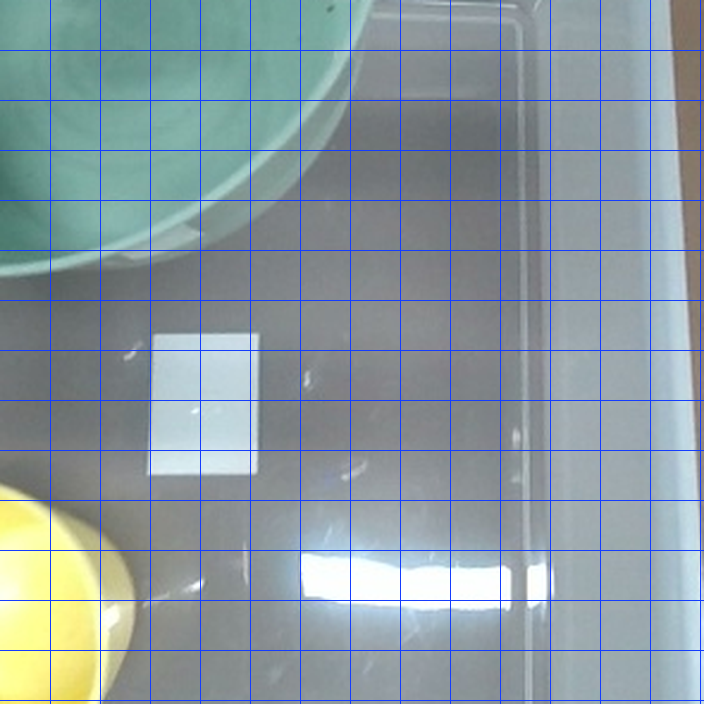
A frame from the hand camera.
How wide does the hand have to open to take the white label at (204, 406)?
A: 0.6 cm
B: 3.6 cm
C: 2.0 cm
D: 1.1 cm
B

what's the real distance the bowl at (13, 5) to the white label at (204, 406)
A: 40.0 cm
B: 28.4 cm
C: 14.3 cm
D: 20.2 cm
C

